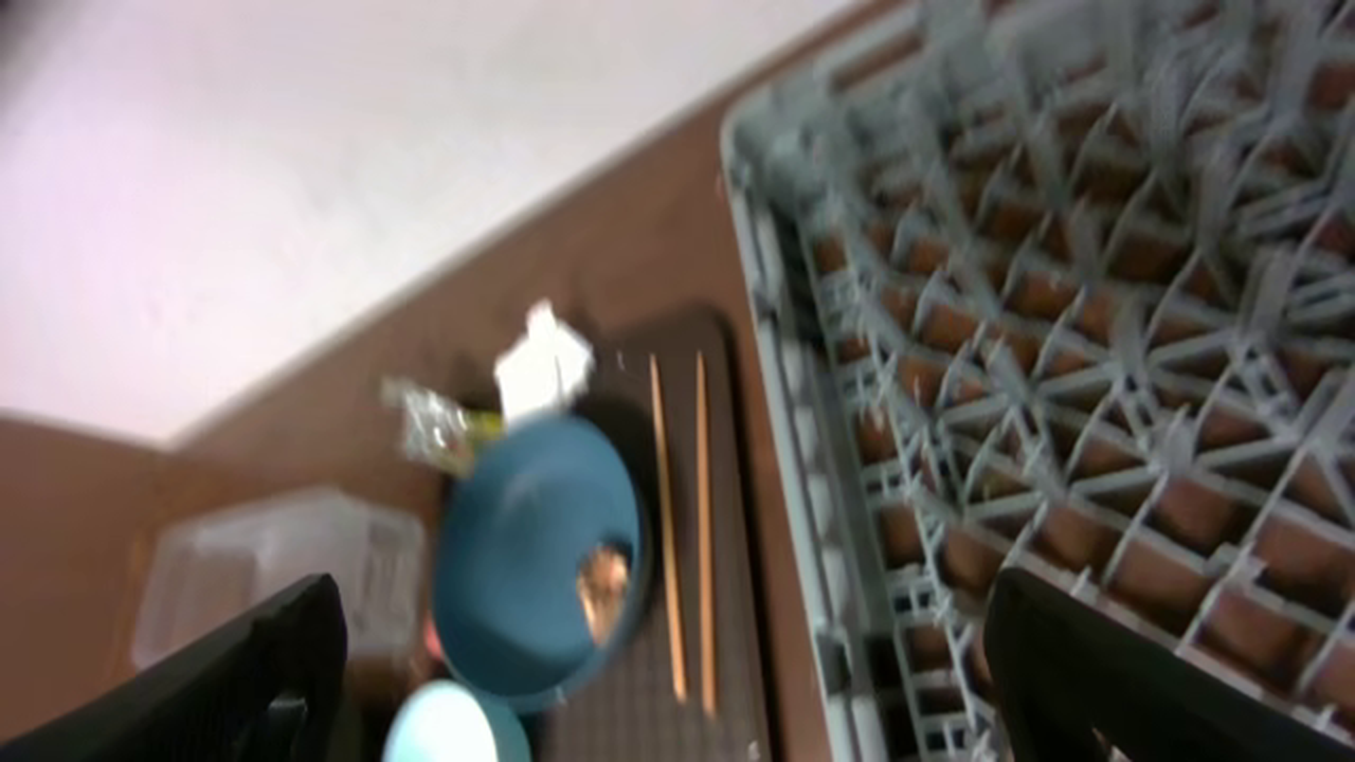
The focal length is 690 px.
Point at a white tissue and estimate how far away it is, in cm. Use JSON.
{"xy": [543, 369], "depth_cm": 57.5}
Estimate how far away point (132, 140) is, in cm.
56.1
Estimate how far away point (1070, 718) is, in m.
0.080
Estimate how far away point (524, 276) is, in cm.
67.3
